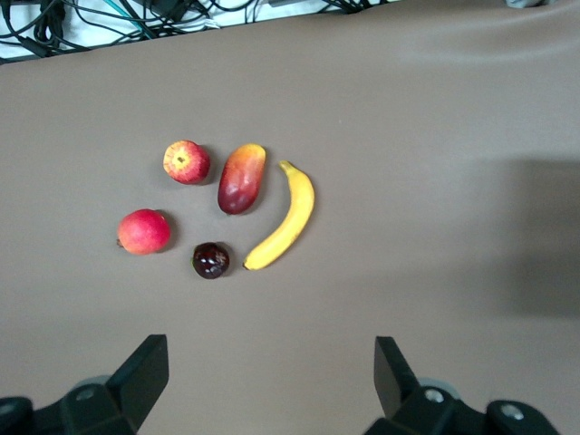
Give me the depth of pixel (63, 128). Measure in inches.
24.6
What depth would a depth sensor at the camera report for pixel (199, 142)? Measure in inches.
24.1
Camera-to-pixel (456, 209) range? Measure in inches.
23.1
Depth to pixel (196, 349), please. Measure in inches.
24.3
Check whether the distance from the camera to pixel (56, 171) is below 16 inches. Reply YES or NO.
NO
